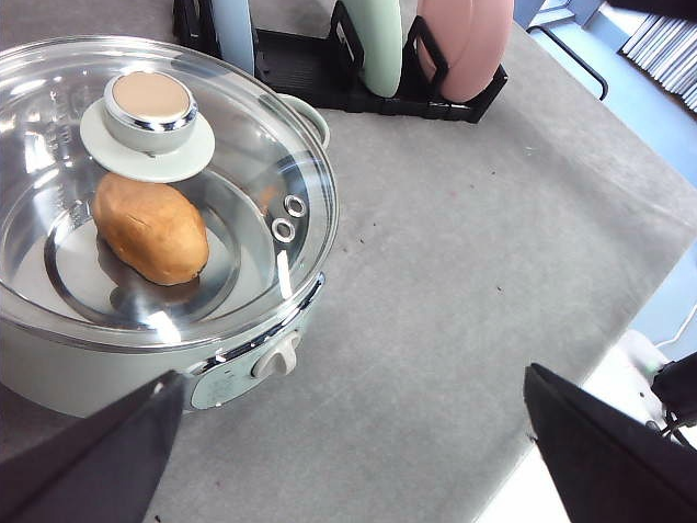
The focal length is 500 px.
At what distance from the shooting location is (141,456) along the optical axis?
103 mm

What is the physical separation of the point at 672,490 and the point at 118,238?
346 mm

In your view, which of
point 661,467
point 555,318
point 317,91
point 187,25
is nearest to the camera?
point 661,467

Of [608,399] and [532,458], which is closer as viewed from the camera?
[532,458]

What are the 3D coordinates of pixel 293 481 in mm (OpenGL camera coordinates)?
(-41, -165, -376)

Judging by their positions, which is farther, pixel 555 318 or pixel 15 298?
pixel 555 318

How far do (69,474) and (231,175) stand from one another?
1.231ft

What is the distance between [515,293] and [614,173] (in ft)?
1.173

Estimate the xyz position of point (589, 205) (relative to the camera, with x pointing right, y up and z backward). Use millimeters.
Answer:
(343, 80, -704)

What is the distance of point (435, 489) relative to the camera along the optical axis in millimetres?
408

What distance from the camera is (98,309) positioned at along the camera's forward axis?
360 millimetres

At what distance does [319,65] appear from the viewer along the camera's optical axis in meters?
0.654

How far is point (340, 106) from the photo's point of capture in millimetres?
632

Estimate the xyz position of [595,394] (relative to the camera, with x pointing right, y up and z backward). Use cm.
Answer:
(25.9, -13.9, -51.8)

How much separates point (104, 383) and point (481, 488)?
1.021 feet

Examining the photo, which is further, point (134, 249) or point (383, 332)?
point (383, 332)

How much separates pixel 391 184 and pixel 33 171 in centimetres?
36.1

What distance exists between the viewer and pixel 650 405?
533 mm

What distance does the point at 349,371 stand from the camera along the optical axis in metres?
0.441

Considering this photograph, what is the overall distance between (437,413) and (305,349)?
133 millimetres

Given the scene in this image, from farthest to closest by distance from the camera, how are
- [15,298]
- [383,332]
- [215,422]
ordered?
[383,332], [215,422], [15,298]

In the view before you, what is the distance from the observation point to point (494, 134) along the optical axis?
0.723 metres

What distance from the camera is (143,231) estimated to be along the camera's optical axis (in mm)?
336
